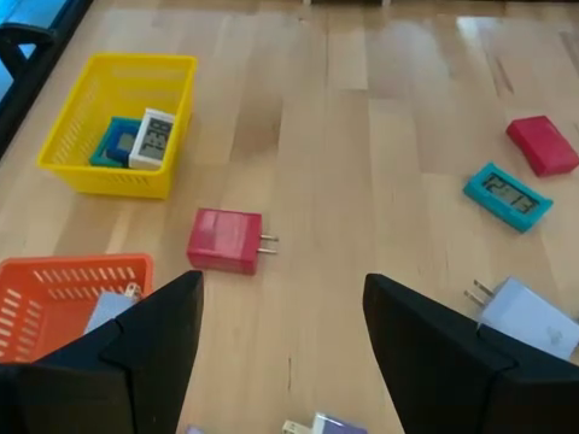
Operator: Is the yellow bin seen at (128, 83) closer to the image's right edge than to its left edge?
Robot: no
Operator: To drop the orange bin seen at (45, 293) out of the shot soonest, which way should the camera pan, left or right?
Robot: right
